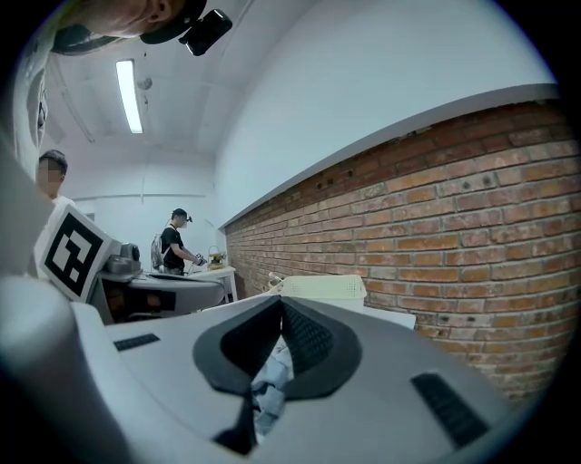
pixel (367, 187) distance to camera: 53.3cm
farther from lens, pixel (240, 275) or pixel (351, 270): pixel (240, 275)
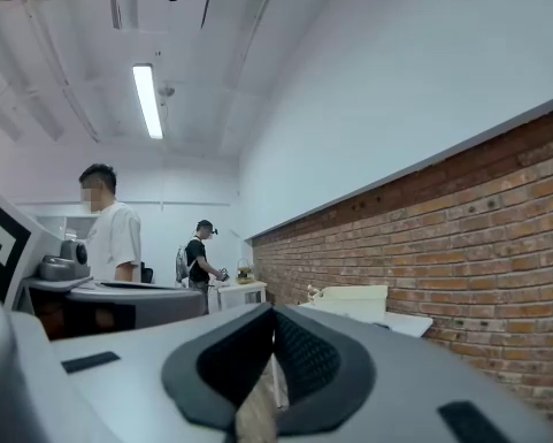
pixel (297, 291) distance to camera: 168.7cm
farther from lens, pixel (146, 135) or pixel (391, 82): pixel (146, 135)
